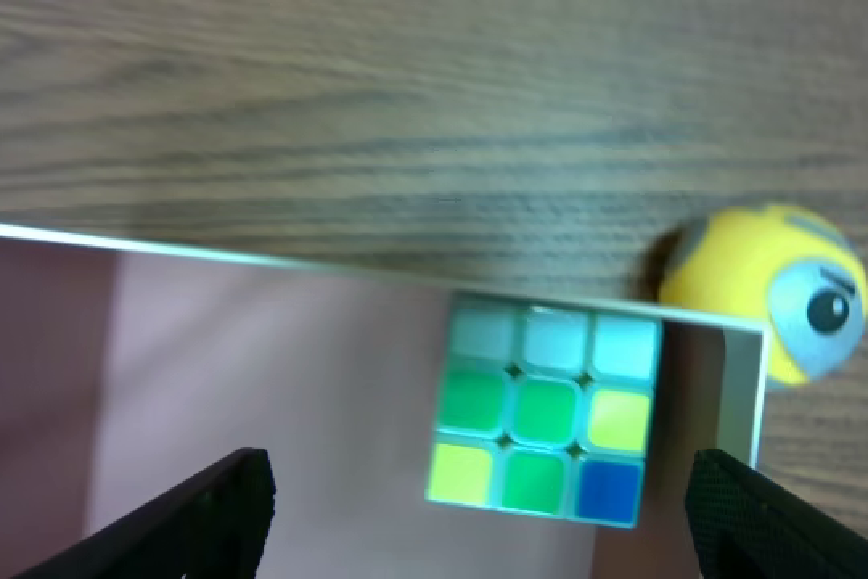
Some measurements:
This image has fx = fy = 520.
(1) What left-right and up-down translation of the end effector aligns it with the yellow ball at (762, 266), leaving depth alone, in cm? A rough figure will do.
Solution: right by 8, up by 2
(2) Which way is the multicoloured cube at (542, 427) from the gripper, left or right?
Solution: right
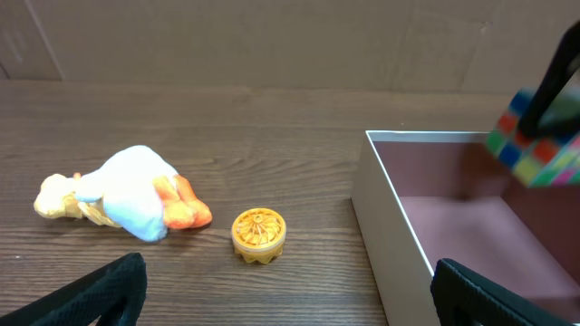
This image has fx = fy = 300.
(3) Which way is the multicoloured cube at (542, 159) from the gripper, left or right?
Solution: right
